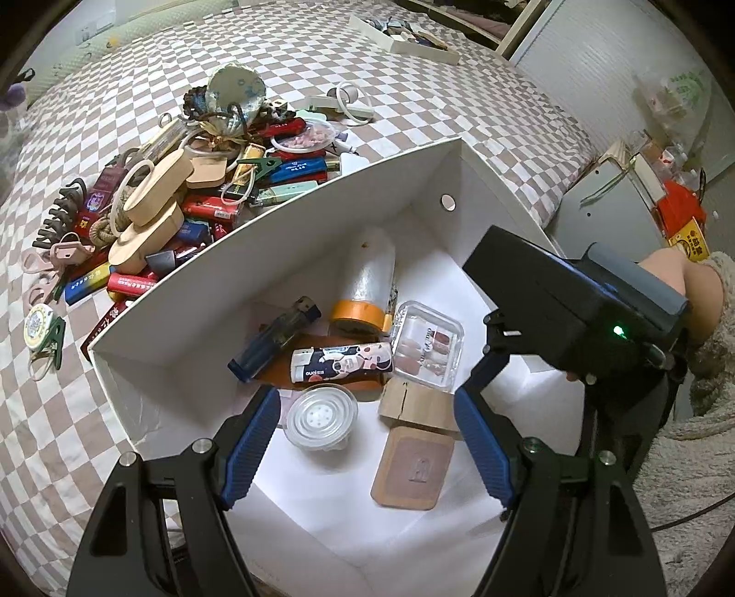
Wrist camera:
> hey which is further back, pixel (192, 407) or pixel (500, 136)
Pixel (500, 136).
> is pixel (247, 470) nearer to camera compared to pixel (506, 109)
Yes.
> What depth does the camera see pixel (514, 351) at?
~0.187m.
